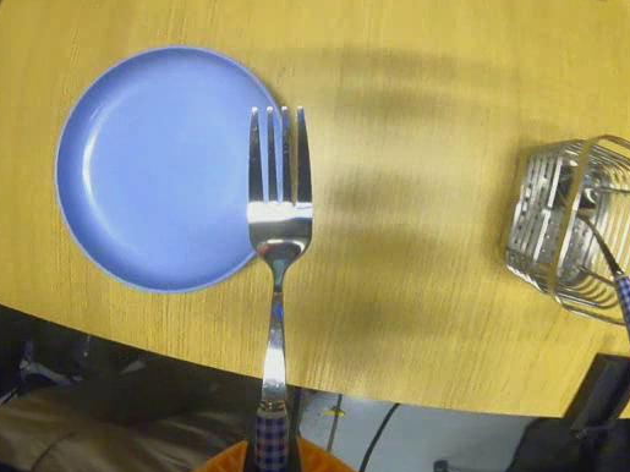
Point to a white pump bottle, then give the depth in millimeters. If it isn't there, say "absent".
absent
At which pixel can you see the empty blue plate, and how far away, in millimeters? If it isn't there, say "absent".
(151, 169), 303 millimeters
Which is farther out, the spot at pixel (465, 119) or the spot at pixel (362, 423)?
The spot at pixel (362, 423).
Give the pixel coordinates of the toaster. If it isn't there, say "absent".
absent
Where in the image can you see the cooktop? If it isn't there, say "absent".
absent
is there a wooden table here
Yes.
